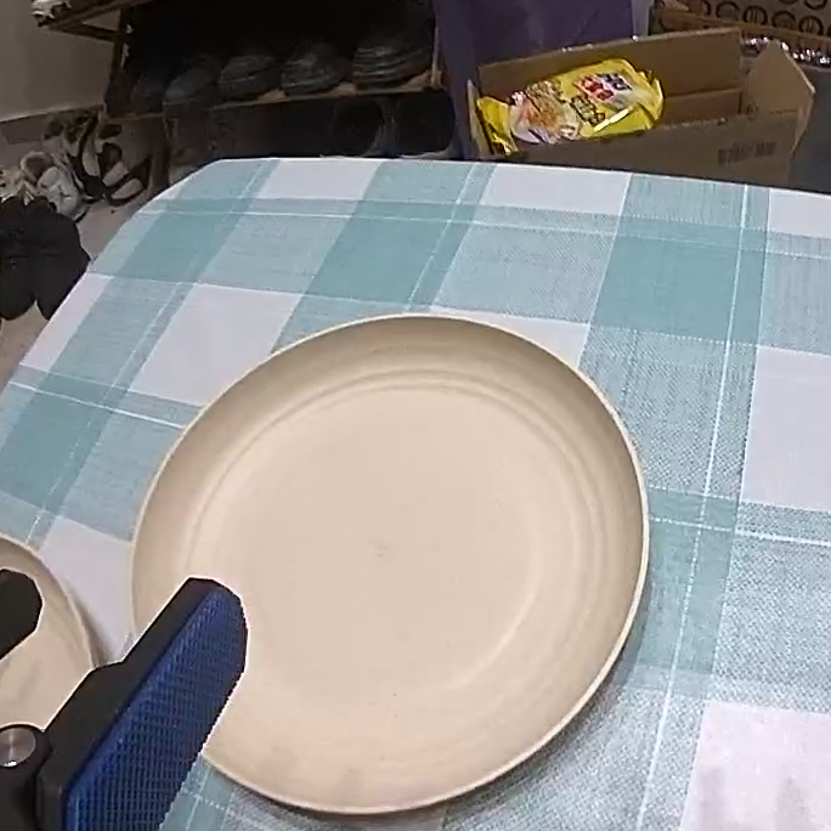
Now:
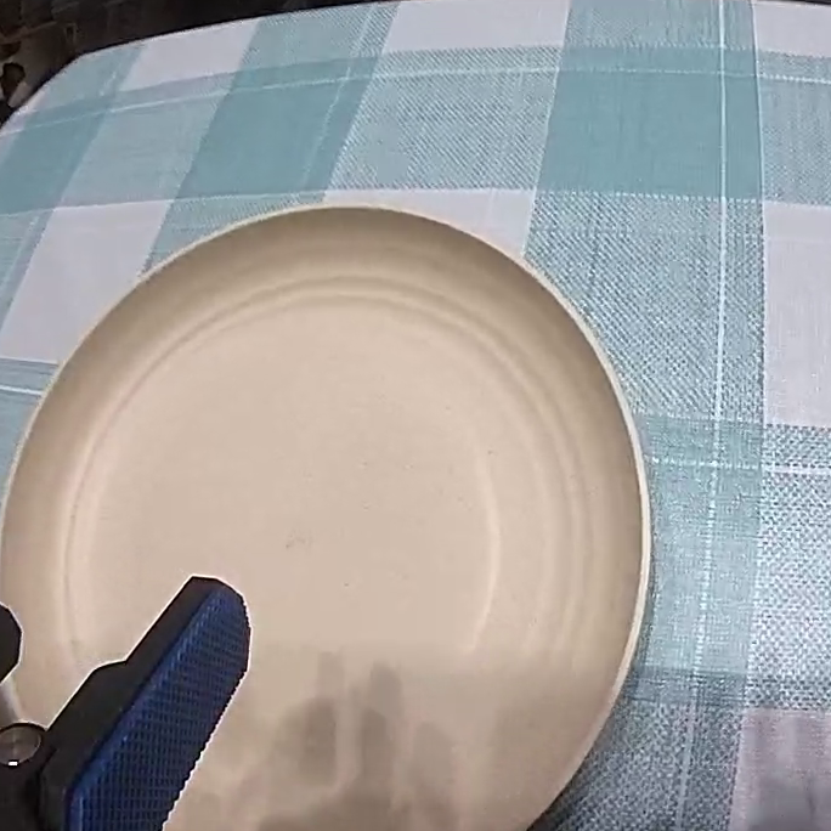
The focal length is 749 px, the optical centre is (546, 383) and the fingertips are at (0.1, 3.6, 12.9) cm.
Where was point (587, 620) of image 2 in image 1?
[595, 624]
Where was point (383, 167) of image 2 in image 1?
[476, 294]
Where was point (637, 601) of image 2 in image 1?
[629, 615]
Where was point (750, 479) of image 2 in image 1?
[725, 538]
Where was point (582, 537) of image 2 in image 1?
[599, 566]
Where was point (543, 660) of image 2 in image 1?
[558, 649]
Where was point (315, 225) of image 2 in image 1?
[420, 329]
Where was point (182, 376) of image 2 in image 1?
[307, 425]
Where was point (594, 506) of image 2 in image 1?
[611, 545]
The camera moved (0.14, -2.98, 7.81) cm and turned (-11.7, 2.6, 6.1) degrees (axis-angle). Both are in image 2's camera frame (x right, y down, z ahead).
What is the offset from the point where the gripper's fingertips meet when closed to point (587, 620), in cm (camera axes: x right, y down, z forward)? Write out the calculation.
Match in image 1: (595, 624)
Lens distortion: small
Without the rotation = (595, 624) rotated by (11.7, -2.6, -6.1) degrees = (576, 459)
Disparity in y = 459 − 620 = -161 px
Pixels from centre = 459 − 383 = 76 px
Depth = (focal length × move down − pixels from centre × move ahead) ÷ disparity = (749 × (-2.98) − 76 × 7.81) ÷ (-161) = (-2232.02 − 593.56) ÷ (-161) = -2825.58 ÷ (-161) = 17.6 cm
Right of the camera ≈ 1.0 cm
Down from the camera ≈ 5.7 cm
Offset = (right, down, depth) − fingertips = (1.0, 5.7, 17.6) − (0.1, 3.6, 12.9) = (0.9, 2.1, 4.7) cm
Between the fingers? no
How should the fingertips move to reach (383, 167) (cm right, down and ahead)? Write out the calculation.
Match in image 1: (476, 294)
Lens distortion: too large to triangulate
Depth by eye ≈ 25.7 cm
Right of the camera ≈ -5.9 cm
Down from the camera ≈ -7.8 cm
Offset = (right, down, depth) − fingertips = (-5.9, -7.8, 25.7) − (0.1, 3.6, 12.9) = (-6.0, -11.4, 12.8) cm
Between the fingers? no
